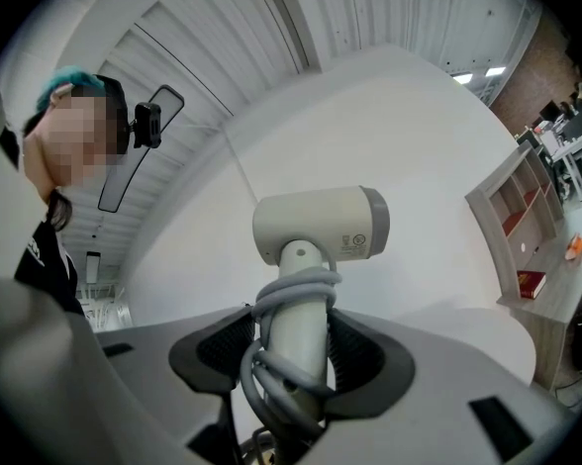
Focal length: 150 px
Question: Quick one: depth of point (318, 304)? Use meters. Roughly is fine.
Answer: 0.08

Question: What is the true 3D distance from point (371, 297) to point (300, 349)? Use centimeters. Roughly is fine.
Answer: 70

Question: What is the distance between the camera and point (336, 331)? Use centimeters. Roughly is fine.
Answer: 8

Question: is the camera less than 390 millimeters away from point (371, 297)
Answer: no

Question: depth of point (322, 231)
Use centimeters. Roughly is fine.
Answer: 11

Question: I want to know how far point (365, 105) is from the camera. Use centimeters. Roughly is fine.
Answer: 73

